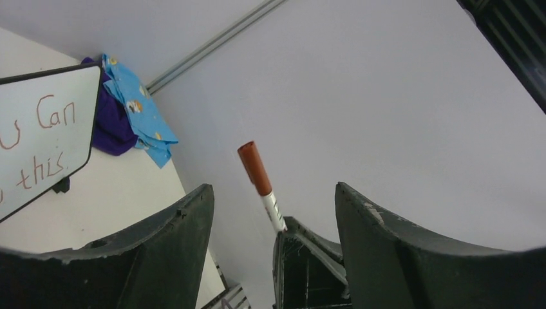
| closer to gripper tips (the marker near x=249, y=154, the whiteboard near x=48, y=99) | the marker |
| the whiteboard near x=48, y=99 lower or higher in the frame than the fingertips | higher |
